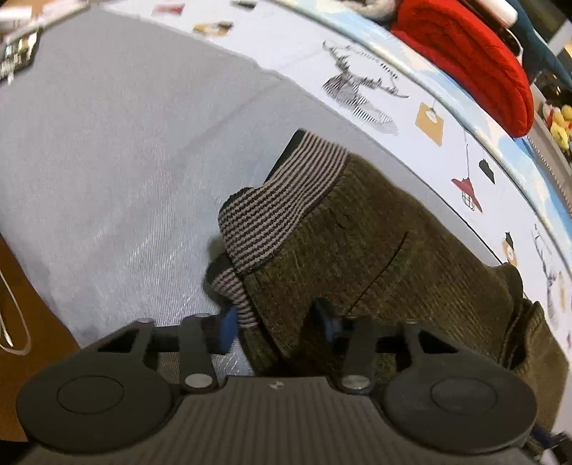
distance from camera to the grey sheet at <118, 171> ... 19 cm.
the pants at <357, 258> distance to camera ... 18 cm.
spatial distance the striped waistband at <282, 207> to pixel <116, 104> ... 22 cm.
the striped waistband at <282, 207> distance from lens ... 16 cm.
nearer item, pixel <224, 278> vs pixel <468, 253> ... Pixel <224, 278>.
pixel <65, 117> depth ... 19 cm.
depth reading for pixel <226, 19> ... 35 cm.
